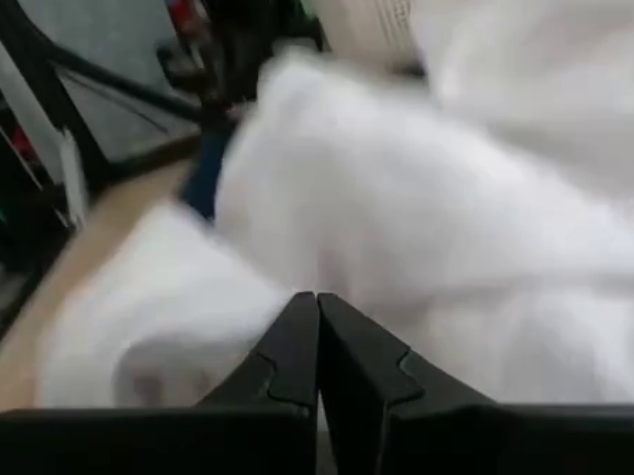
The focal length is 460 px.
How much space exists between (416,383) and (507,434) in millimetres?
30

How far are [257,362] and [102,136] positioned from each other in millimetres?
787

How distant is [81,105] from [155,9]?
1.598 meters

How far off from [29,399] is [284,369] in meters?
0.364

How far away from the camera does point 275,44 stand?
1.635 feet

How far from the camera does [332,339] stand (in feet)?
0.279

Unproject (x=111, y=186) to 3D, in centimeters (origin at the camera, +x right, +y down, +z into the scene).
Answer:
(-33.8, -8.4, 73.1)

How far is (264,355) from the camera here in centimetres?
7.2

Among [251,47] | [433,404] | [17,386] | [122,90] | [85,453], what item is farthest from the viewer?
[122,90]

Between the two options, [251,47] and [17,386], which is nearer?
[17,386]

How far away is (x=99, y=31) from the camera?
202.0 cm

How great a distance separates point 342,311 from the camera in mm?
94

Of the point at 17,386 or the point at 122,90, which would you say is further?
the point at 122,90

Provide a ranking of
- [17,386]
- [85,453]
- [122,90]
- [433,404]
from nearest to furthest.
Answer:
[85,453] → [433,404] → [17,386] → [122,90]

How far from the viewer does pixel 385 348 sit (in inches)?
3.03

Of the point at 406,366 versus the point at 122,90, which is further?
the point at 122,90

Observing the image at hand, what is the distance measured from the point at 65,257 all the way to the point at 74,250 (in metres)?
0.016

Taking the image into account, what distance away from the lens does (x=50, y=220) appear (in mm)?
773

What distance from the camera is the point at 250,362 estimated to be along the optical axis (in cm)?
6.9

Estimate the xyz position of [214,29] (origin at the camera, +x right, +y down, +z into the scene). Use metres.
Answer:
(-0.110, -0.223, 0.482)

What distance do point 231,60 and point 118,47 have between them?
1922mm

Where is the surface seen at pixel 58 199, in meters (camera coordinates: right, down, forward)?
(-0.434, -0.064, 0.740)

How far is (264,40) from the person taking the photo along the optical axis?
1.598 feet
